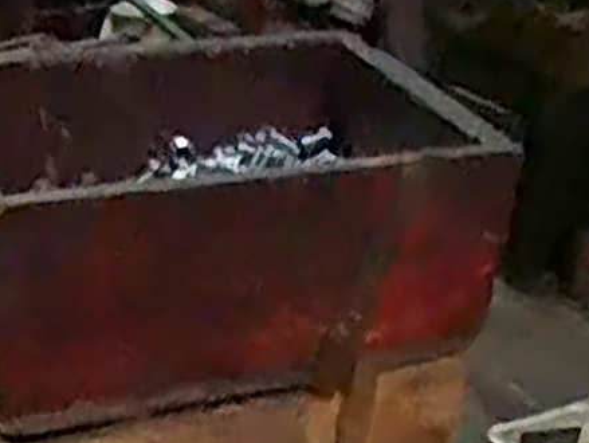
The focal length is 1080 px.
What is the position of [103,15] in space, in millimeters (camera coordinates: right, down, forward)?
(-232, -249, 1322)

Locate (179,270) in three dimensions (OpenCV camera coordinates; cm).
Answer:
(-7.2, 3.1, 67.1)

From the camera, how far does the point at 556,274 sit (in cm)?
282.6

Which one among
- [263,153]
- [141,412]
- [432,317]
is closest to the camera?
[141,412]

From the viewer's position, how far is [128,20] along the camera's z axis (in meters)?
1.349

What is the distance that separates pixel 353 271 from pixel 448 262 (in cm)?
6.8

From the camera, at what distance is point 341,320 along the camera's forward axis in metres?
0.714

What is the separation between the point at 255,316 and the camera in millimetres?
707

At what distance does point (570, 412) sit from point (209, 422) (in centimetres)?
36.8

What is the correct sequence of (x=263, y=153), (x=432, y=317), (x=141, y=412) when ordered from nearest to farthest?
(x=141, y=412), (x=432, y=317), (x=263, y=153)

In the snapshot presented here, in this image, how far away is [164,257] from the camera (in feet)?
2.178

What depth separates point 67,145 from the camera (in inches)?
32.03

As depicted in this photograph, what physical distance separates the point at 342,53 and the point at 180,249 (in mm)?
265

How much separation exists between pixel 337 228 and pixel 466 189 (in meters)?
0.088

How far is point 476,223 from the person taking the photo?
72.4 centimetres

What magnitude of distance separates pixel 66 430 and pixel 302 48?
1.193 ft

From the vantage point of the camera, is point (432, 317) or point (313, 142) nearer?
point (432, 317)

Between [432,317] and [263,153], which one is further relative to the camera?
[263,153]

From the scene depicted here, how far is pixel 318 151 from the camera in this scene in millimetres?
850

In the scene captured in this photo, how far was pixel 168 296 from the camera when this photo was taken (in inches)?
26.83

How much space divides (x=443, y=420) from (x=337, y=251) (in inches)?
6.92

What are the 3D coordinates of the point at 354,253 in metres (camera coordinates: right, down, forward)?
(0.039, 0.021, 0.708)

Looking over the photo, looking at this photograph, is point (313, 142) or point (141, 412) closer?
point (141, 412)
